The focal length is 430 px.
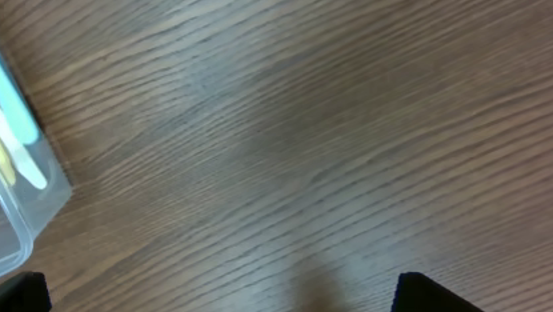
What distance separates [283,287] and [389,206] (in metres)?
0.12

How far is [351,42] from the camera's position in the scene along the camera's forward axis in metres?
0.33

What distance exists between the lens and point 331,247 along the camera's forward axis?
14.91 inches

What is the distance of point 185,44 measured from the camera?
325mm

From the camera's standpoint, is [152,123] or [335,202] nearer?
[152,123]

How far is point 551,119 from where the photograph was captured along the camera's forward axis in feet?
1.16

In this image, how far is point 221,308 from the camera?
15.53 inches

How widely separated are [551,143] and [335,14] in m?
0.19

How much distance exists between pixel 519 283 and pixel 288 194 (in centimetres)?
20.6

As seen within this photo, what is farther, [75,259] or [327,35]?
[75,259]

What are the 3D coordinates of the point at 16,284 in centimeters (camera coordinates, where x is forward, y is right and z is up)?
(7.8, -5.0, -2.5)

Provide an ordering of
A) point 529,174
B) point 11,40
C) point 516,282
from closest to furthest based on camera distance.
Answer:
point 11,40 < point 529,174 < point 516,282

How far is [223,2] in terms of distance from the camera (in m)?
0.32

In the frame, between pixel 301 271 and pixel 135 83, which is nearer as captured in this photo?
pixel 135 83

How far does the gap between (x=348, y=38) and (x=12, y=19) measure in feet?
0.86

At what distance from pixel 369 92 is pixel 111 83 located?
7.99 inches

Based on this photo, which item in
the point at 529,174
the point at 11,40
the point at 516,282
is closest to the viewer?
the point at 11,40

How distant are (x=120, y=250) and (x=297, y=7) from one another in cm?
25.4

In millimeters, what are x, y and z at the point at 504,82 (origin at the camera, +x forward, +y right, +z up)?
(343, 166, 55)

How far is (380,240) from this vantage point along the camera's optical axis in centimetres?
37.8

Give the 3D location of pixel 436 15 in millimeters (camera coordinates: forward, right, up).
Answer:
(327, 114, 102)

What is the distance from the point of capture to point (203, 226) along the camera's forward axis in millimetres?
370

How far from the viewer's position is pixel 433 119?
34.9cm
